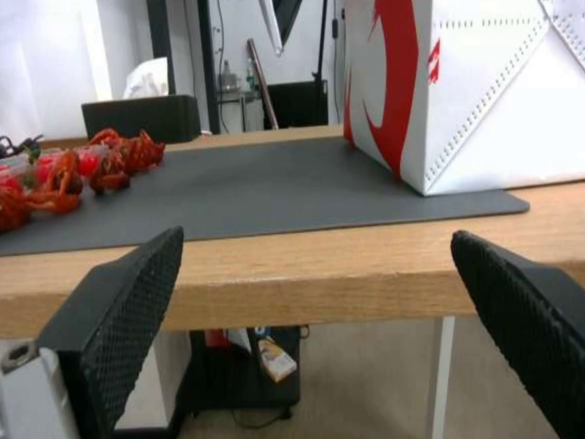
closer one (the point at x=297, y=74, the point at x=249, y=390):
the point at x=249, y=390
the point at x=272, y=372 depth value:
1231 mm
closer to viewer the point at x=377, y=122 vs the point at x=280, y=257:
the point at x=280, y=257
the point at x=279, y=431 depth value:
1102 mm
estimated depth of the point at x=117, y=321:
79 mm
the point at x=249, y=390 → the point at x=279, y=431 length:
163 mm
